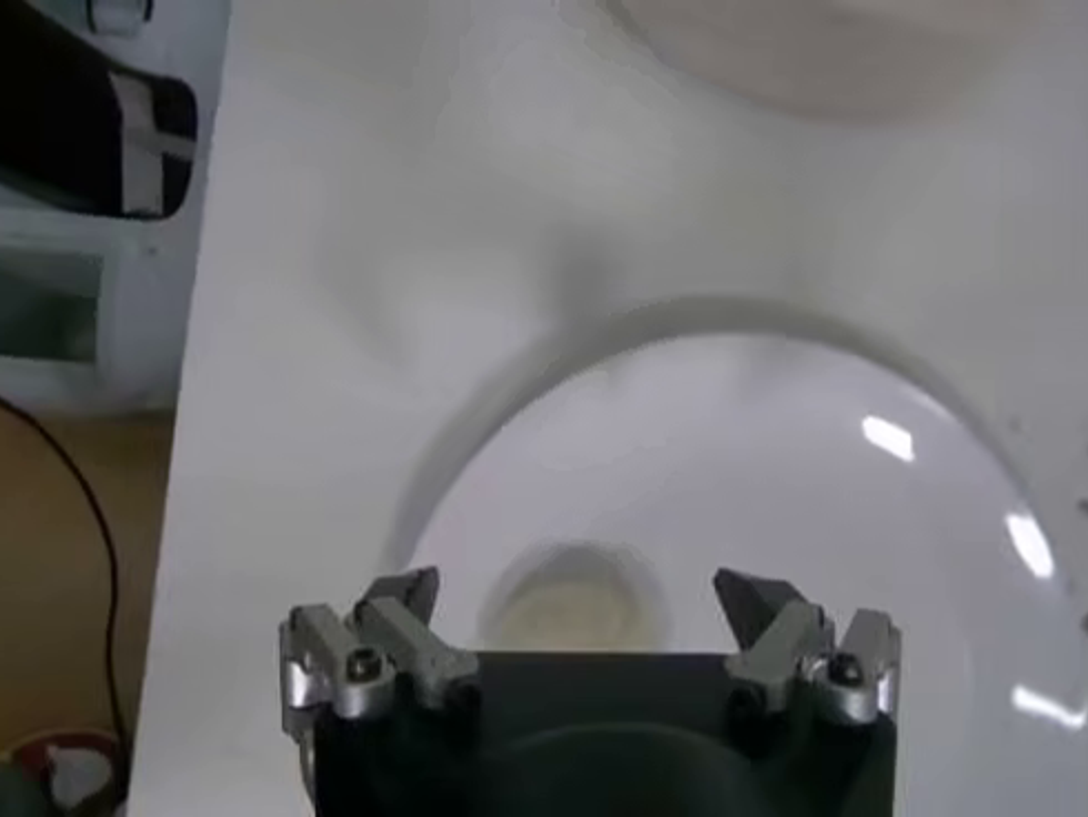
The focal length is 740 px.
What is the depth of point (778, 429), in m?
0.339
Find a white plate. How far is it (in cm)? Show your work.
Position in the image: (742, 451)
Endpoints: (496, 437), (1082, 664)
Span in pixels = √((1082 - 496)² + (664 - 437)²) = 628 px
Real span ≈ 29.0 cm
Distance = focal length × real span / span in pixels = 740 × 29.0 / 628 = 34.2 cm
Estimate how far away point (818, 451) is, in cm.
34.2
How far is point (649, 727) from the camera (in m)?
0.138
